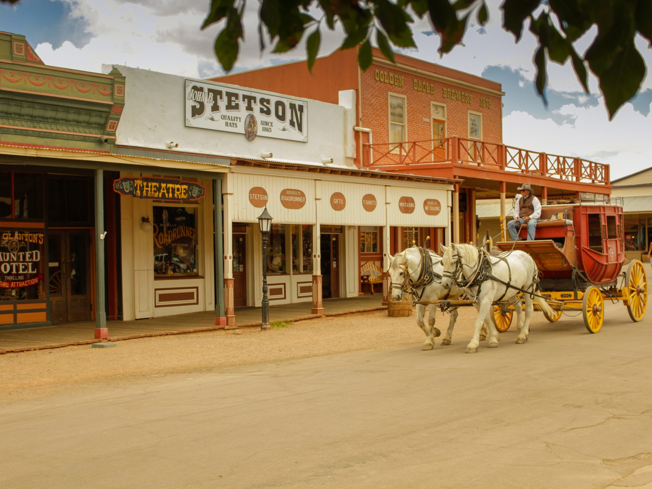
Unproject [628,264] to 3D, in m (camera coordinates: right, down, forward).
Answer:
(6.77, 0.44, 15.46)

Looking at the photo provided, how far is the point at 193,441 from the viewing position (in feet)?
21.3

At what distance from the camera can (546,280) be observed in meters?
14.4

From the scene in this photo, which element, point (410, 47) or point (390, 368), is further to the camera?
point (390, 368)

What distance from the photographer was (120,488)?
17.2 feet

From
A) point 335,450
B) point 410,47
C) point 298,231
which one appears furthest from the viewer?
point 298,231

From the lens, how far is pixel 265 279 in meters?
16.2

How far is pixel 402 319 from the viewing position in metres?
18.3

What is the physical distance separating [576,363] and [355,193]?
402 inches

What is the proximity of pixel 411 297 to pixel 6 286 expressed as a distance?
1013 centimetres

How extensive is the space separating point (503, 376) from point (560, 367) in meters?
1.17

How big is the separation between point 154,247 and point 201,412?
36.8 ft

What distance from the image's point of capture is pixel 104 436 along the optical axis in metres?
6.79

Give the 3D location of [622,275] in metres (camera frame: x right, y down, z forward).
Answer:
(6.69, 0.70, 15.62)

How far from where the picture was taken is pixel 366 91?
78.6ft

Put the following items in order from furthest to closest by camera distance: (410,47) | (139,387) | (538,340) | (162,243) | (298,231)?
(298,231) > (162,243) > (538,340) > (139,387) > (410,47)

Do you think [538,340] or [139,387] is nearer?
[139,387]

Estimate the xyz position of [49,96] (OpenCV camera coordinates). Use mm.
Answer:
(-5895, -3161, 14997)

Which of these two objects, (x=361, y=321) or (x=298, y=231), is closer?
(x=361, y=321)

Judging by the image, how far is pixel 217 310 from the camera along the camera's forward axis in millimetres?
16270

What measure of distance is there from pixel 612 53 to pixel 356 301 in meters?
20.5

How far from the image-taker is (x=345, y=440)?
21.0 feet

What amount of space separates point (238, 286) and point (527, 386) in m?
13.4
